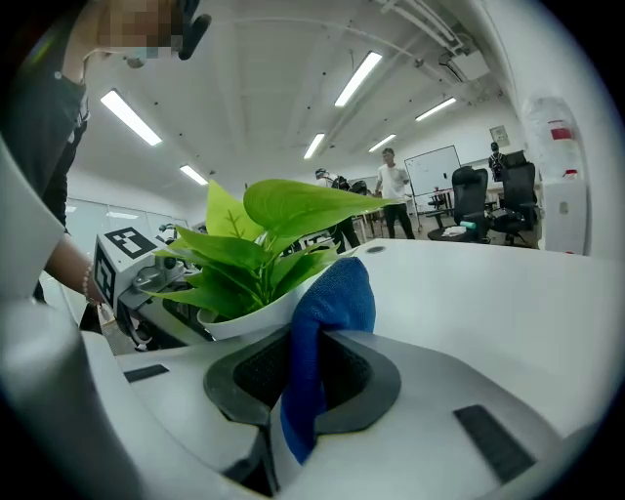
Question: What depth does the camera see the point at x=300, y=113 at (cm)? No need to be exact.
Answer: 283 centimetres.

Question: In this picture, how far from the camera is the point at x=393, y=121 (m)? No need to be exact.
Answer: 3.34 metres.

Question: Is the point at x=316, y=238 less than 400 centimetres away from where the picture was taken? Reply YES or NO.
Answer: YES.

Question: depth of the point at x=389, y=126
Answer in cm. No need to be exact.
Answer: 360 centimetres.

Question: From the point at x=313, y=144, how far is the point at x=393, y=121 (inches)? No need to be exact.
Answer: 110 inches.

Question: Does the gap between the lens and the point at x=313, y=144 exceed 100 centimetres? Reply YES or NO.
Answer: YES.

